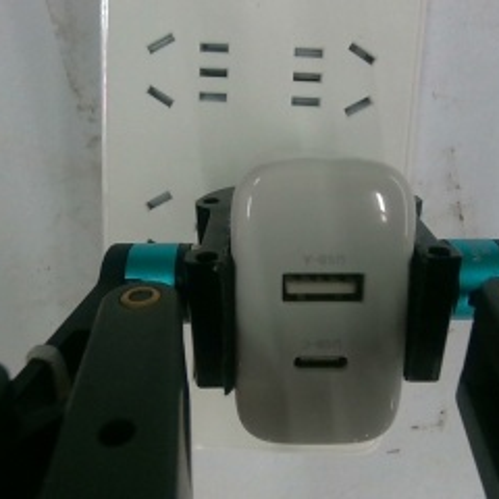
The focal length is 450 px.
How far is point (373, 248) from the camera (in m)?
0.062
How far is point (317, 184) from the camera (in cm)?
6.0
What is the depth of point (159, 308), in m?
0.060
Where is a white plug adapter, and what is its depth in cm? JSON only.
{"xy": [325, 215], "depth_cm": 6.1}
